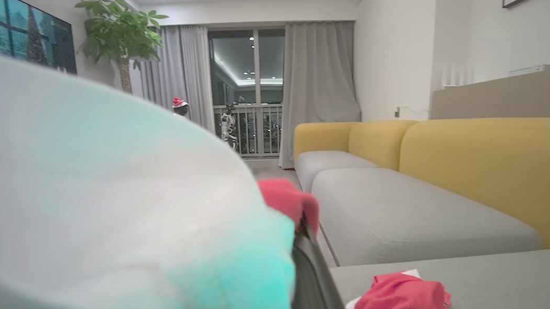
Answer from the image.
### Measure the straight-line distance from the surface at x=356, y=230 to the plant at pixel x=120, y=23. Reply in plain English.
A string stretched from the surface at x=356, y=230 to the plant at pixel x=120, y=23 would measure 312 cm.

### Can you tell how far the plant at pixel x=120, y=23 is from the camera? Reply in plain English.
In this image, the depth of the plant at pixel x=120, y=23 is roughly 274 cm.

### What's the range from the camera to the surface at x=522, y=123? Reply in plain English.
The estimated depth of the surface at x=522, y=123 from the camera is 97 cm.

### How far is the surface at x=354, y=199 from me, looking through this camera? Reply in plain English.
Along the camera's viewing axis, the surface at x=354, y=199 is 111 cm out.

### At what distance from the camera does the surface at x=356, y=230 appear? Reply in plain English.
Relative to the camera, the surface at x=356, y=230 sits at a depth of 90 cm.

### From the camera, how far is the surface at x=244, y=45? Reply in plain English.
The distance from the camera to the surface at x=244, y=45 is 419 cm.

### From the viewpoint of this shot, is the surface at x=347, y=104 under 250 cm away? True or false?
False

